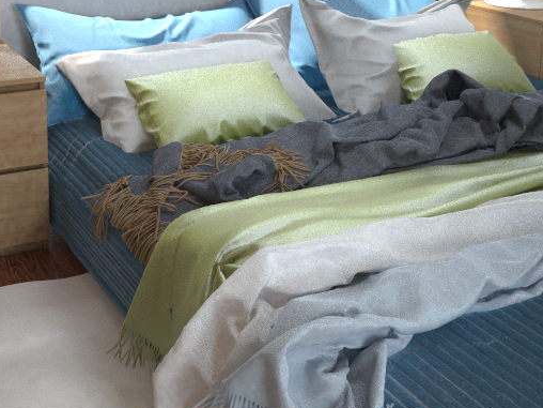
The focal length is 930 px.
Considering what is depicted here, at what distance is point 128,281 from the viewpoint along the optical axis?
2.23 metres

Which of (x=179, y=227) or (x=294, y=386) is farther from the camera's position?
(x=179, y=227)

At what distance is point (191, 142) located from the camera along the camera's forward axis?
2502 mm

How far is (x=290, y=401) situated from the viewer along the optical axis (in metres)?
1.53

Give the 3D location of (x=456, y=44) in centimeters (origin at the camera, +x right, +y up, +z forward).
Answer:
(61, 52, 309)

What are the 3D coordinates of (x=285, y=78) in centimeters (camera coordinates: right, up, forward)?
(5, 38, 291)

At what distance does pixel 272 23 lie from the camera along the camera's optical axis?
3057 millimetres

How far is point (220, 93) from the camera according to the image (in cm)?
263

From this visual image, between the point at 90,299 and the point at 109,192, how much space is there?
293 mm

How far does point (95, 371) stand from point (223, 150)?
623 millimetres

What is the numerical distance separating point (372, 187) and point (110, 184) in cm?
66

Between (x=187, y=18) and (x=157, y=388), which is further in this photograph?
(x=187, y=18)

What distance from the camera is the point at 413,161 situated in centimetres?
236

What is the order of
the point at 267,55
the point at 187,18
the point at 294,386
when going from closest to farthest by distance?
the point at 294,386 → the point at 267,55 → the point at 187,18

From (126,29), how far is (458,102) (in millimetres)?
1098

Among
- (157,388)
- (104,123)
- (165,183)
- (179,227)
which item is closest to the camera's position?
(157,388)

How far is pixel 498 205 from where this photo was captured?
83.0 inches

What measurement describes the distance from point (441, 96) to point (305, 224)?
88 centimetres

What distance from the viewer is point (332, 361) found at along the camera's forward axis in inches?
63.8

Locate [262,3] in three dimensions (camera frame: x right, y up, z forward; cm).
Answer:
(-3, 71, 334)

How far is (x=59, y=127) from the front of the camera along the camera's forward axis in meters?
2.87

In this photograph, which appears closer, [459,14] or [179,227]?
[179,227]

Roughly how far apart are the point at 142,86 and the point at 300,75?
762 millimetres
